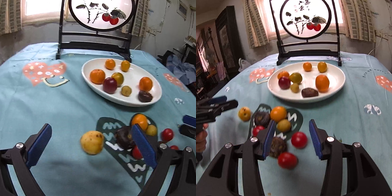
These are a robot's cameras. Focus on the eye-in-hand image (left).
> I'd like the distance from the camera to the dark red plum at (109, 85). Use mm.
247 millimetres.
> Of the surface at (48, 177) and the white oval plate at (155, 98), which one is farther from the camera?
The white oval plate at (155, 98).
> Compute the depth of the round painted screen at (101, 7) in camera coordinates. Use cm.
33.1 centimetres.
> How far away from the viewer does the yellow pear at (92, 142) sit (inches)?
5.6 inches.
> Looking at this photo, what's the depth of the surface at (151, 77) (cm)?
33.9 centimetres.
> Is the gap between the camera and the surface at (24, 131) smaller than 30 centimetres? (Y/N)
Y.
